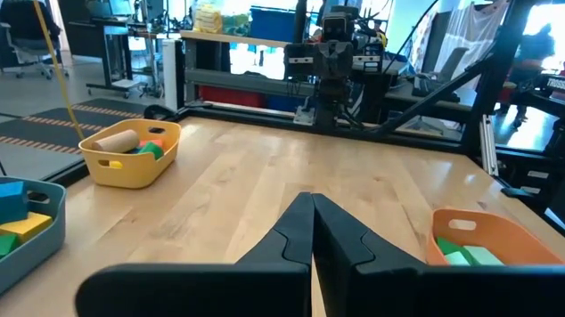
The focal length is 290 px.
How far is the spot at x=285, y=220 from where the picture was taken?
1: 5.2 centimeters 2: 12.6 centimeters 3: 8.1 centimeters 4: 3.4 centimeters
3
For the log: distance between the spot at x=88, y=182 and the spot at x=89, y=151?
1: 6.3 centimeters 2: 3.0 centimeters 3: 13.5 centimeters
1
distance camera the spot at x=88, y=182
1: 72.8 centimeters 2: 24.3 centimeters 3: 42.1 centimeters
3
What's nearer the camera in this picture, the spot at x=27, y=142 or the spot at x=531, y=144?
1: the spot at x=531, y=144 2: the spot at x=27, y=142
1
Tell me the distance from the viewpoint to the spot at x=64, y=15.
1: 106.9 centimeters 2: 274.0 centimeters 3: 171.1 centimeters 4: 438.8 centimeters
4
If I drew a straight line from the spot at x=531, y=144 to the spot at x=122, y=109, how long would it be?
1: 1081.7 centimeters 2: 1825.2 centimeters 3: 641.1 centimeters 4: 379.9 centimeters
4
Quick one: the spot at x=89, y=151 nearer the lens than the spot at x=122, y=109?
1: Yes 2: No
1
